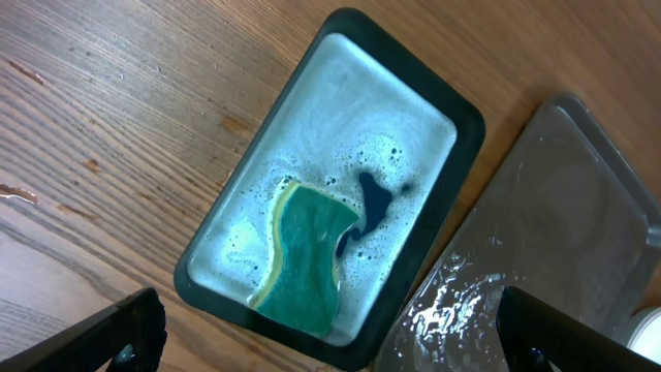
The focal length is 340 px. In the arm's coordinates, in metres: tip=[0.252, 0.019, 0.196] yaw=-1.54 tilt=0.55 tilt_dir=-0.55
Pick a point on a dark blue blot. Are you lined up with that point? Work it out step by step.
Dark blue blot: at (372, 196)
Going straight down, the gripper lands at: (254, 223)
Offset right in the picture ≈ 0.112 m
Offset up in the picture ≈ 0.024 m
Picture right, in the arm's axes = (cos(yaw), sin(yaw)) = (cos(-1.54), sin(-1.54)) = (0.031, -1.000)
Picture up, in the arm's axes = (-sin(yaw), cos(yaw)) = (1.000, 0.031)
Move = offset right × picture right + offset up × picture up = 0.112 × (0.031, -1.000) + 0.024 × (1.000, 0.031) = (0.027, -0.111) m
New position = tip + move = (0.252, 0.019) + (0.027, -0.111) = (0.279, -0.092) m
Length of the move = √(0.027² + (-0.111)²) = 0.114 m
Lined up (within 0.02 m)? 0.114 ≥ 0.02, so no
